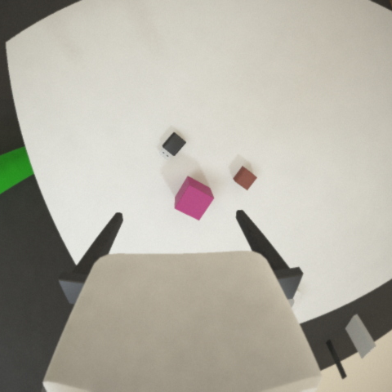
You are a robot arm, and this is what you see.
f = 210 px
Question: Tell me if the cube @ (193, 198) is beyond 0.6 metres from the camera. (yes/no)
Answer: No.

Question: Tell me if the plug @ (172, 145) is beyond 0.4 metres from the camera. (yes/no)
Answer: No.

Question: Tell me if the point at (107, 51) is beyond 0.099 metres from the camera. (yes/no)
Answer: Yes.

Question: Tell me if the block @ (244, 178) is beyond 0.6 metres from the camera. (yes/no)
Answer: No.

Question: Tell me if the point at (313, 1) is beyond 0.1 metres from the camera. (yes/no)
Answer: Yes.

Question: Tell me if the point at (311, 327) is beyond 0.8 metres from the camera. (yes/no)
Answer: Yes.

